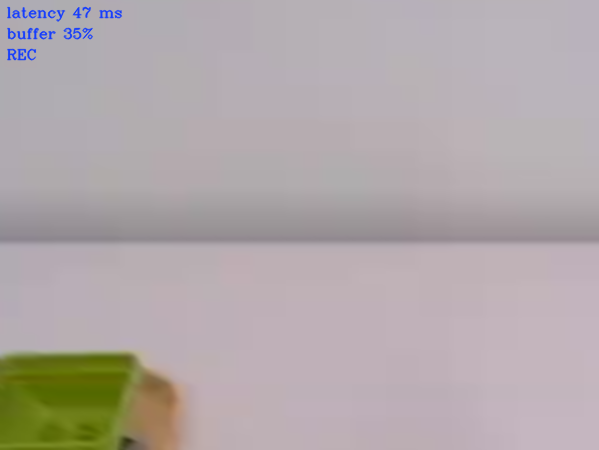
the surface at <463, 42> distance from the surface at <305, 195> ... 152 mm.
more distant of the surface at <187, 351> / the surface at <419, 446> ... The surface at <187, 351>.
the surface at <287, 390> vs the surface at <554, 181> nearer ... The surface at <287, 390>.
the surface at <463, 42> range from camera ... 534 mm.
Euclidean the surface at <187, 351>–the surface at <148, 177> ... 173 mm.
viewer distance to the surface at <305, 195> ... 591 mm.
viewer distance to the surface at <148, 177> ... 594 mm.
